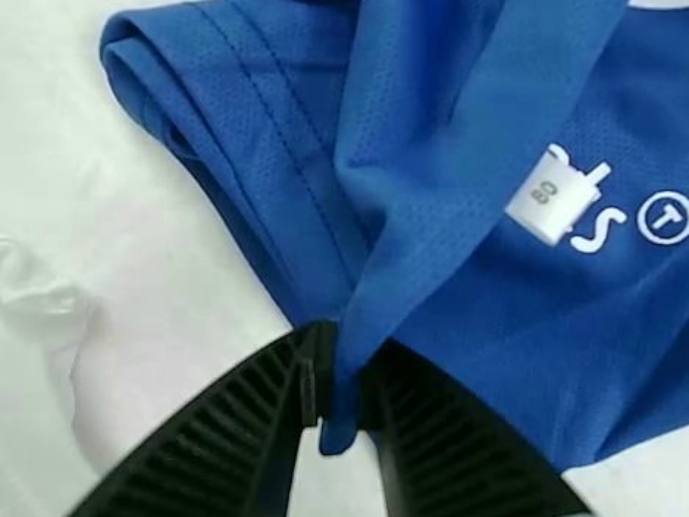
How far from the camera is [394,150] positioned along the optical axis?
0.483 feet

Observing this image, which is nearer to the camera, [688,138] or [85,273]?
[688,138]

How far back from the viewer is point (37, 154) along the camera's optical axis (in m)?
0.19

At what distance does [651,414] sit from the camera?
0.16 meters

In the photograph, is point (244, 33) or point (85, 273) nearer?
point (244, 33)

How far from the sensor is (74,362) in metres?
0.20

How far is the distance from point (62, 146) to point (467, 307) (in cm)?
12.1

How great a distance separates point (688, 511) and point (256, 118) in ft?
0.52

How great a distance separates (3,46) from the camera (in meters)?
0.19

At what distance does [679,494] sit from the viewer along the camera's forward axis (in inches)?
7.19

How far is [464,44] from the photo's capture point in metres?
0.16

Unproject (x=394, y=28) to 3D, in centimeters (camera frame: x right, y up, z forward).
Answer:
(1.1, 5.0, 14.3)

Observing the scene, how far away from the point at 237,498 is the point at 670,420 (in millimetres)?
120

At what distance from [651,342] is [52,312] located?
5.88 inches

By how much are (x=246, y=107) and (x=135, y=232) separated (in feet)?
0.19

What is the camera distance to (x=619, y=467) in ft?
0.60

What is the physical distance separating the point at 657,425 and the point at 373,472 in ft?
0.27

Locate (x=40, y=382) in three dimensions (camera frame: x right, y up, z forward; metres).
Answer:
(-0.072, -0.029, 0.161)

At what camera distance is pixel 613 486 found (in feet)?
0.61

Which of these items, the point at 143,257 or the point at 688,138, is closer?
the point at 688,138

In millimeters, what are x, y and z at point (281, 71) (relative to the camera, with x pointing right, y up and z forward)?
(-15, 45, 160)
